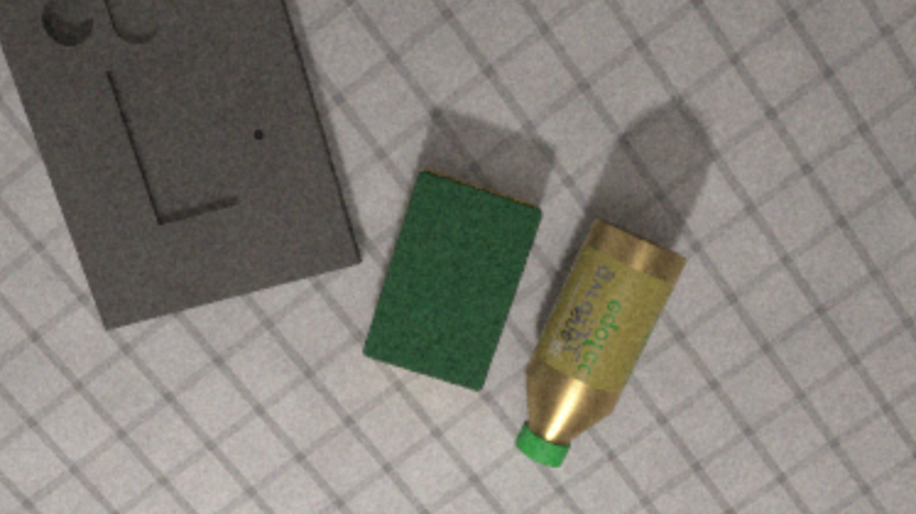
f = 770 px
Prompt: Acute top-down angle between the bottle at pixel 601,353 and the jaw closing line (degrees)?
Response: 67°

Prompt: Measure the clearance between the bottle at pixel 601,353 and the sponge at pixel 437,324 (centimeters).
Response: 2 cm

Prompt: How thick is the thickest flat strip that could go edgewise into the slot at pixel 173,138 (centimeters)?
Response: 5 cm

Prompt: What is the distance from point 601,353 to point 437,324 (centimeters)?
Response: 9 cm

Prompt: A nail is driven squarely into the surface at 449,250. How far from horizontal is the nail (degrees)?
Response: 90°

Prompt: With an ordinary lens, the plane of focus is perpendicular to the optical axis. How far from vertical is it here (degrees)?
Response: 81°

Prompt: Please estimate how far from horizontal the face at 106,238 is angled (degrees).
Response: 0°

